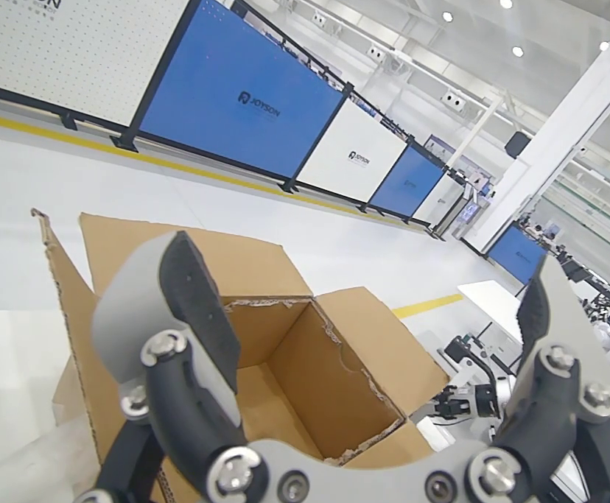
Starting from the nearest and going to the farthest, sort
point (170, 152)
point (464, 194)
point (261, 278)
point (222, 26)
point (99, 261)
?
point (99, 261)
point (261, 278)
point (222, 26)
point (170, 152)
point (464, 194)

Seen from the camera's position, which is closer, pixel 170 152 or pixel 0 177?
pixel 0 177

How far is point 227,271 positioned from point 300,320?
0.155 metres

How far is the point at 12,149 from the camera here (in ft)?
5.867

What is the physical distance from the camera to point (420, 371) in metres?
0.548

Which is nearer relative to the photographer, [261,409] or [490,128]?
[261,409]

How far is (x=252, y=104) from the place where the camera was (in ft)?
9.100

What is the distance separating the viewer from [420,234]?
5805mm

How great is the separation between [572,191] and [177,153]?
9.668 m

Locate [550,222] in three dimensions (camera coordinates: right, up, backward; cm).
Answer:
(655.0, 76.4, -844.2)

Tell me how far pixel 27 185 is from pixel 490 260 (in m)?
8.214

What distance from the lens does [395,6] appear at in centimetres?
869.8

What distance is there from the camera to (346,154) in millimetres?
3801

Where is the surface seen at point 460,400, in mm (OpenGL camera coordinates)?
(268, -262, -582)

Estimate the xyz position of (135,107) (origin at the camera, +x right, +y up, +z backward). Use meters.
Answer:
(-1.054, 0.901, -2.345)

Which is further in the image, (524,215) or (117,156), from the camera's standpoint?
(524,215)

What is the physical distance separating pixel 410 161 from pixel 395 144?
603 millimetres

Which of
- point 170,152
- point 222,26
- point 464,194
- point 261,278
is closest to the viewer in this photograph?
point 261,278

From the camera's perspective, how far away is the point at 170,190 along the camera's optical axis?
2.335m

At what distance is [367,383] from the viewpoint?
50.0 cm

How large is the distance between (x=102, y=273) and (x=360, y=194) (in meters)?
4.277

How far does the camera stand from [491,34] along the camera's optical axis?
8167 millimetres

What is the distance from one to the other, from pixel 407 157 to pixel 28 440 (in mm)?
4709
